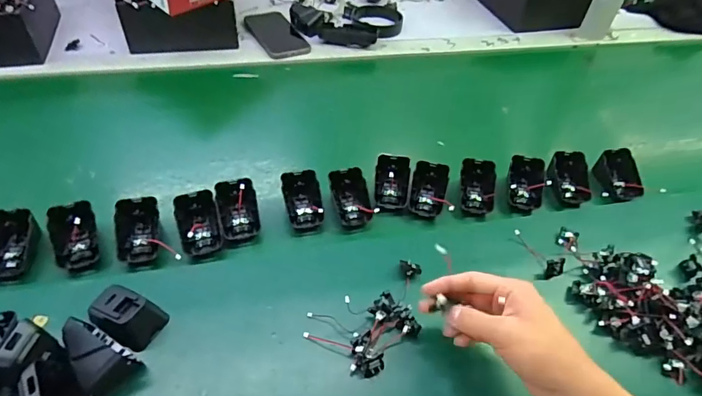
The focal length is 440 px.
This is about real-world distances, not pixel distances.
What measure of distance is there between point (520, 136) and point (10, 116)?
40.24 inches

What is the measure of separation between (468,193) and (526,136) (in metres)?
0.62

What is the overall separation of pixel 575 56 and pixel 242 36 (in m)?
0.69

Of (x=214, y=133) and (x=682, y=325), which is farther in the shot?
(x=214, y=133)

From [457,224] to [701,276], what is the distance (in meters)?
0.27

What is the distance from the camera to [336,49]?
810mm

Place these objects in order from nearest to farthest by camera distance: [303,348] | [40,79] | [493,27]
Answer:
[303,348]
[40,79]
[493,27]

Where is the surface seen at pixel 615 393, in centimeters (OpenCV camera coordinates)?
(19.0, 14.1, 31.9)

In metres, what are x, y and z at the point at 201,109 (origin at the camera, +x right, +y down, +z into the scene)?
(-0.244, -0.144, 0.724)

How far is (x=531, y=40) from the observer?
0.89m

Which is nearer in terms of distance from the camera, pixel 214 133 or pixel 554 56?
pixel 214 133

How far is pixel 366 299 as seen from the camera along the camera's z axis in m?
0.46

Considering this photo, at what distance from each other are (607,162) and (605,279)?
188mm

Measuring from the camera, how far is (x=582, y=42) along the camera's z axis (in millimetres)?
902

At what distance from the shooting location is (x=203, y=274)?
474mm

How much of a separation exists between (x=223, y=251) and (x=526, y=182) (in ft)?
1.29

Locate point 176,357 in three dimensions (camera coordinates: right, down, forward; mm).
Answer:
(-162, 147, 411)

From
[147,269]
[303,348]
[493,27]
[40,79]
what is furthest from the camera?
[493,27]

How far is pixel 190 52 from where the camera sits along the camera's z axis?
741mm

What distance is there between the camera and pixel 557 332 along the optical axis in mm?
345

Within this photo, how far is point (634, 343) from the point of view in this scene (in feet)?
1.45

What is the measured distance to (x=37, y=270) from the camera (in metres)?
0.46

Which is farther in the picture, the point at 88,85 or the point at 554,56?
the point at 554,56
